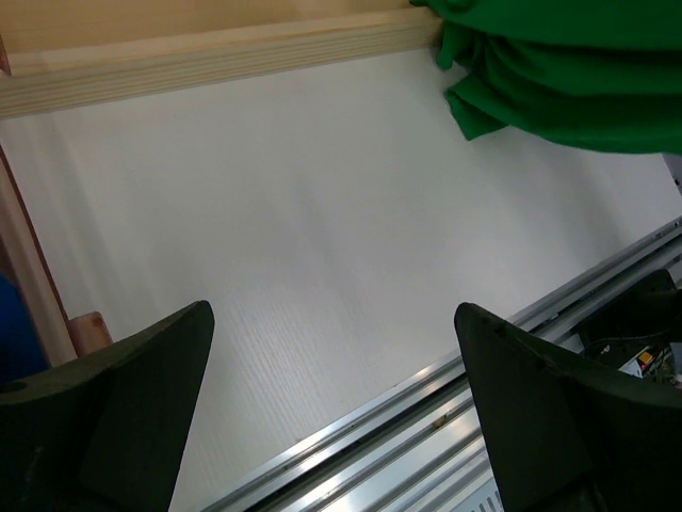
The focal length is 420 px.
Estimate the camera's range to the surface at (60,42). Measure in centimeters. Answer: The camera is separated from the surface at (60,42) by 34.0 cm.
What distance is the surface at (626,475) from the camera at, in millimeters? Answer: Seen from the camera, the surface at (626,475) lies at a depth of 64 mm.
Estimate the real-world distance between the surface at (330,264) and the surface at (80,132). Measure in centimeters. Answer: distance from the surface at (330,264) to the surface at (80,132) is roughly 23.7 cm
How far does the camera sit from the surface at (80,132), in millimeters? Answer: From where the picture was taken, the surface at (80,132) is about 336 mm away.
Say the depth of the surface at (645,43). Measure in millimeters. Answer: The surface at (645,43) has a depth from the camera of 329 mm.
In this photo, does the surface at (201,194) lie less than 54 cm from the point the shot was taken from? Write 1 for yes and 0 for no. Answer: 1
